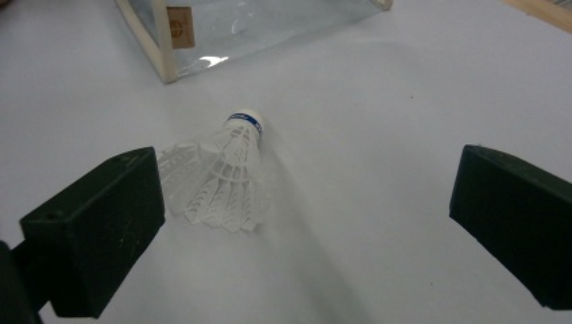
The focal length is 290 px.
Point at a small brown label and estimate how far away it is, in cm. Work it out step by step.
Pixel: (180, 14)
Edges: (170, 28), (192, 26)
Span in the image = sqrt((192 - 170)**2 + (28 - 26)**2) = 22 px
Physical span ~ 1.6 cm
Distance from the camera = focal length * physical span / span in the image = 290 * 1.6 / 22 = 21.1 cm
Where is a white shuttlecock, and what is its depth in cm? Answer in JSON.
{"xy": [209, 165], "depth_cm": 20.1}
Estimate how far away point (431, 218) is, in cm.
18.2
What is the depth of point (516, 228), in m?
0.071
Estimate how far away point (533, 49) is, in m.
0.280
